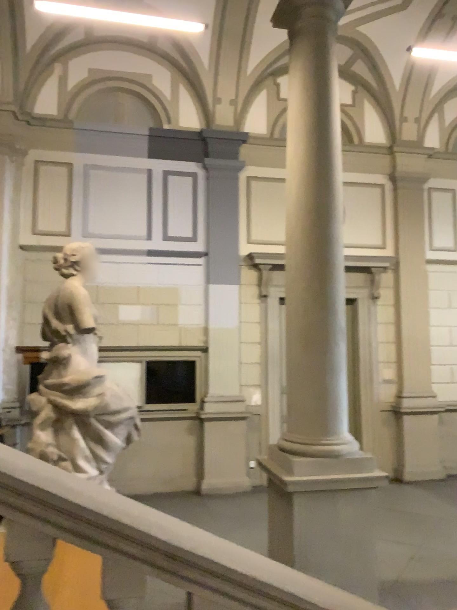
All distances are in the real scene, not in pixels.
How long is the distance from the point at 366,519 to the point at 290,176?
118 inches

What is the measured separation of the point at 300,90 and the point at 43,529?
4.24 m

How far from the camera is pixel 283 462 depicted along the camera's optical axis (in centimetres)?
418

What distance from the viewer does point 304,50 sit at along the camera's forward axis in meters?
4.62

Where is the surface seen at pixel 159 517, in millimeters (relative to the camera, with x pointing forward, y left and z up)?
(1648, 226, -690)

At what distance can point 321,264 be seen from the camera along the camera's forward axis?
443 cm

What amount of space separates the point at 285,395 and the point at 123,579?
2983mm

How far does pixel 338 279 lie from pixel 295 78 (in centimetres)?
189

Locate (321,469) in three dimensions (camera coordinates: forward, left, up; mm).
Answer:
(4117, -741, -1340)

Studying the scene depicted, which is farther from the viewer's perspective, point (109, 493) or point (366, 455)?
point (366, 455)

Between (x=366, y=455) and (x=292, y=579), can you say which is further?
(x=366, y=455)

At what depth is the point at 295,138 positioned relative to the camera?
4641mm

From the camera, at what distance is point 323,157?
457 centimetres

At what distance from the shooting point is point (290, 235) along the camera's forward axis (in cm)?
452

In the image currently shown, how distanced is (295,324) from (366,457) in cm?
125

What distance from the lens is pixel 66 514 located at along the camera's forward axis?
1.46 meters

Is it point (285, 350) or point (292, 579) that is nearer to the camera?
point (292, 579)

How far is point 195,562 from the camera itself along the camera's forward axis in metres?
1.50

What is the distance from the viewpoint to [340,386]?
440 cm

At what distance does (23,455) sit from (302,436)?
10.3ft

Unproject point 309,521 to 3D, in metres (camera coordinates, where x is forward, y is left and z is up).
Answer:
(4.12, -0.65, -1.76)
